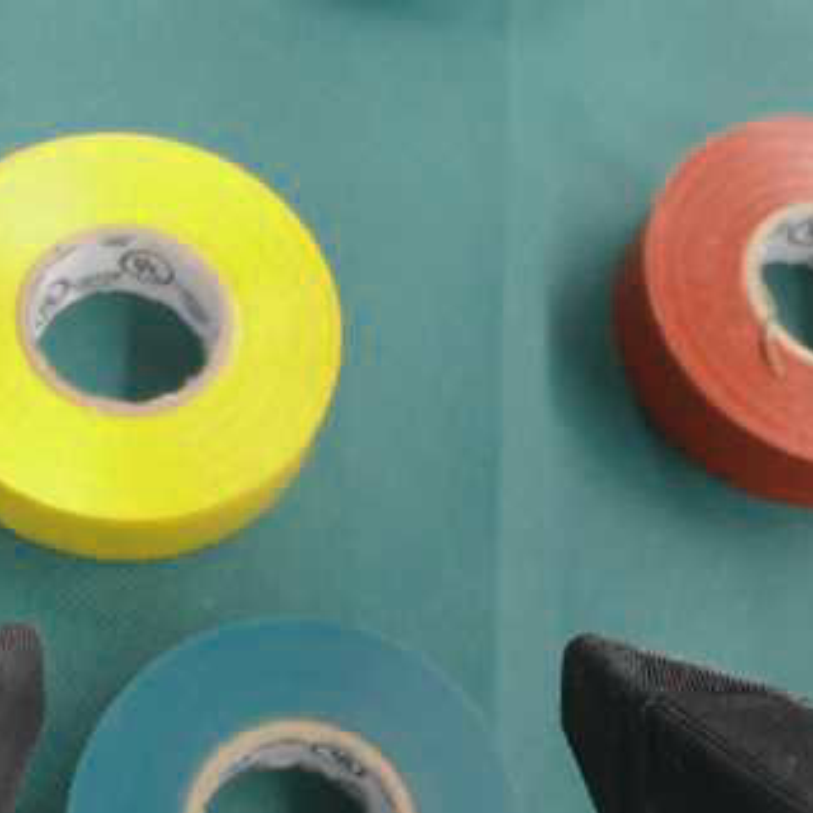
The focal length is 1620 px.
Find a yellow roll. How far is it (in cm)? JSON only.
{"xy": [92, 476], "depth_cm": 26.2}
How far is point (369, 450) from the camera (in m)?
0.293
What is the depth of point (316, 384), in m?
0.274
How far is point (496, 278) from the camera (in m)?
0.310
